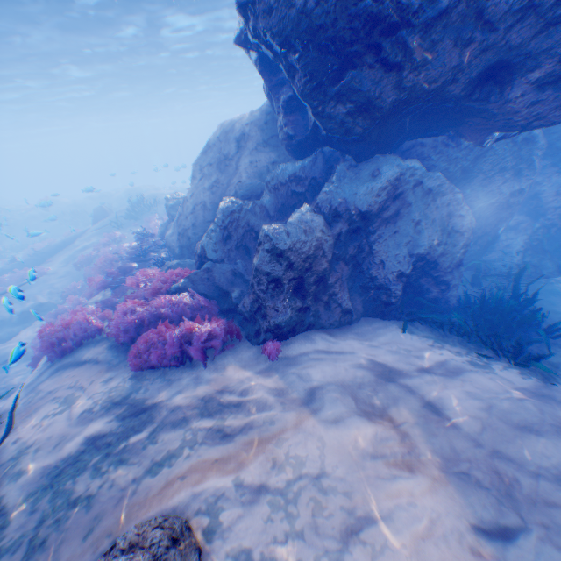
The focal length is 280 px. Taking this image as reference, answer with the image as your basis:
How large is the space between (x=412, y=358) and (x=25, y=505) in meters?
5.99

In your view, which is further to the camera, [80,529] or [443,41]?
[443,41]

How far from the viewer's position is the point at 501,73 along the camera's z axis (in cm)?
468

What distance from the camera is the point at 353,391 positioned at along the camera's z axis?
13.9ft

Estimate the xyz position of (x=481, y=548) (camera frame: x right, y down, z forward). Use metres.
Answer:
(1.81, 2.41, 2.52)

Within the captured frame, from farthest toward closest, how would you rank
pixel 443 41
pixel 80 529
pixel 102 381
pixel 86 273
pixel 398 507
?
pixel 86 273, pixel 102 381, pixel 443 41, pixel 80 529, pixel 398 507

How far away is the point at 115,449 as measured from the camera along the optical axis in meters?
3.86

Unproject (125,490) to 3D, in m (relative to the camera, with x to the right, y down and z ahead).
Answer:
(-1.81, 2.46, 3.28)

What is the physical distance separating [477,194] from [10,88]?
1436 inches

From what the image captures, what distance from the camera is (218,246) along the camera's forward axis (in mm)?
7039

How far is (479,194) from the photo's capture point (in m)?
8.12

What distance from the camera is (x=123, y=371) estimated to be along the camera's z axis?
17.8 ft

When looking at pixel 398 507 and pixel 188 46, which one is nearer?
pixel 398 507

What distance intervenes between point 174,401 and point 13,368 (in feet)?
37.7

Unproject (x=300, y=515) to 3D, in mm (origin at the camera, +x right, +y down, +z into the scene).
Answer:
(197, 2355, 2807)

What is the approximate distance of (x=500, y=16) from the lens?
412cm

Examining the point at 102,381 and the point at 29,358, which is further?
the point at 29,358

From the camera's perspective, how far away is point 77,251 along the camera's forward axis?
18812 mm

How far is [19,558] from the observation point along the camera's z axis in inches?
113

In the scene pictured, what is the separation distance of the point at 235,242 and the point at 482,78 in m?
5.72

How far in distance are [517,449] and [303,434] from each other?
2536mm

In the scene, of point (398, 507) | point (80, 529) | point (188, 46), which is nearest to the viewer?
point (398, 507)

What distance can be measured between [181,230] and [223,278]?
152 inches
